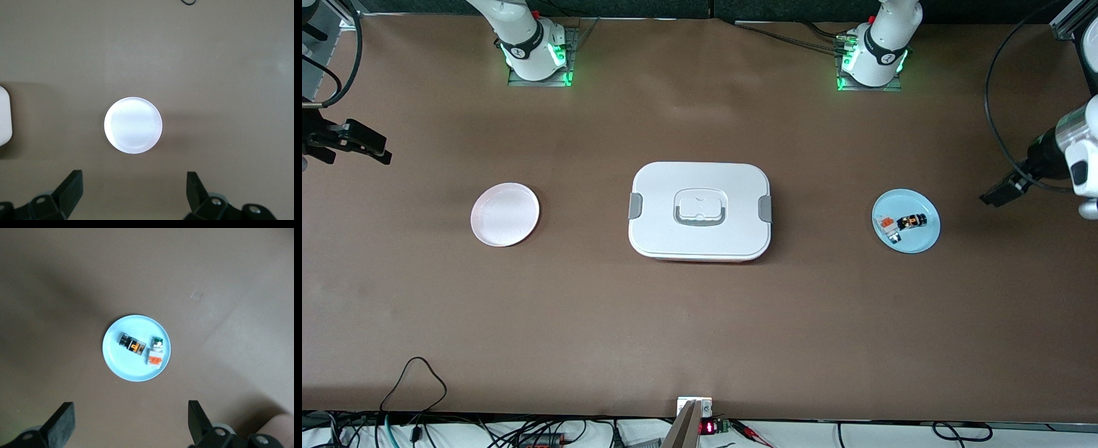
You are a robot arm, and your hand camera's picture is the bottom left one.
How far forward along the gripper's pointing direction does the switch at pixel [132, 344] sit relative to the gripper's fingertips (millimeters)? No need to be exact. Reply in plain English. 337 mm.
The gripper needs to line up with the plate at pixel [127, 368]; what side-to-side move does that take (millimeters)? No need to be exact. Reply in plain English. Probably 38 mm to the left.
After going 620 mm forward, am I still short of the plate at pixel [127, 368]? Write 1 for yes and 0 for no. 0
